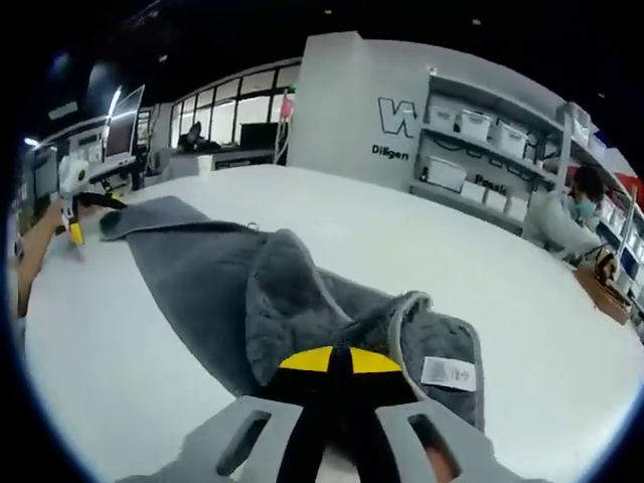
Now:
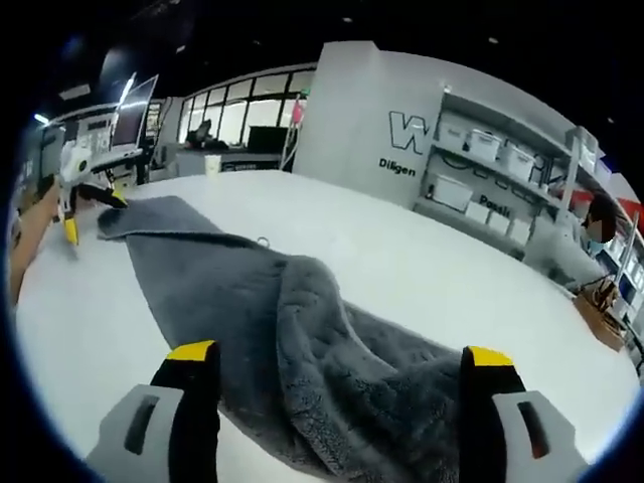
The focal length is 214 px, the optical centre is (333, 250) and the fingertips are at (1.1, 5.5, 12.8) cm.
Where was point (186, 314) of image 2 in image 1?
[178, 291]
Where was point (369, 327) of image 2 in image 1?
[349, 292]
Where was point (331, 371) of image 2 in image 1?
[297, 326]
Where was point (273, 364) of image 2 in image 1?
[242, 323]
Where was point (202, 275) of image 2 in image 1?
[194, 258]
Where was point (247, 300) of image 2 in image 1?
[230, 274]
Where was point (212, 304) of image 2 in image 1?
[201, 280]
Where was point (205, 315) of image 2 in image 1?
[194, 290]
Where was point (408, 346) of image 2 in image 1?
[379, 304]
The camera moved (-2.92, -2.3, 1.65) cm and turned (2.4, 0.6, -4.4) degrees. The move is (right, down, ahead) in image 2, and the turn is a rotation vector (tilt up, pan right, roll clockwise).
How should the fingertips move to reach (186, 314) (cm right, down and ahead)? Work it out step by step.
Same point in image 1: (178, 291)
Lens distortion: too large to triangulate
Estimated depth ~ 15.9 cm
Right of the camera ~ -13.7 cm
Down from the camera ~ 6.0 cm
From the fingertips = (right, down, depth) - fingertips = (-13.7, 6.0, 15.9) - (1.1, 5.5, 12.8) = (-14.8, 0.5, 3.1) cm
Would closing now pinch that exact spot? no
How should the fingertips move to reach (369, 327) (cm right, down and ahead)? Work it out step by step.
Same point in image 1: (349, 292)
Lens distortion: too large to triangulate
Estimated depth ~ 20.8 cm
Right of the camera ~ 3.8 cm
Down from the camera ~ 7.9 cm
From the fingertips = (right, down, depth) - fingertips = (3.8, 7.9, 20.8) - (1.1, 5.5, 12.8) = (2.7, 2.4, 8.0) cm
Would closing now pinch that exact spot? no
